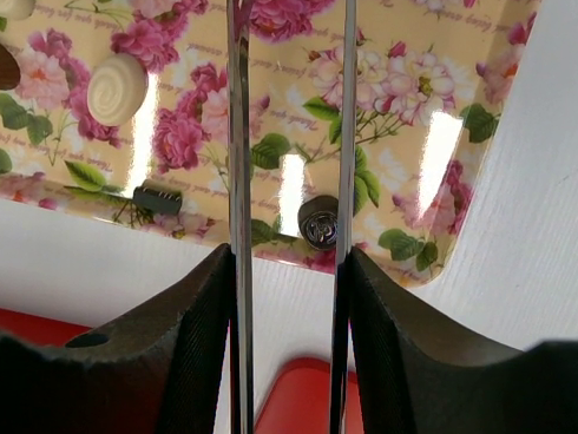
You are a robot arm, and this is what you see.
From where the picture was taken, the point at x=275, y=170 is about 25.1 cm away.
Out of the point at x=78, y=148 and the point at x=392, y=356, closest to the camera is the point at x=392, y=356.
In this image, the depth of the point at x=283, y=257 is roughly 25.7 cm.
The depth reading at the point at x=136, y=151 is 25.5 cm.
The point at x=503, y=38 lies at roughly 21.3 cm from the camera.
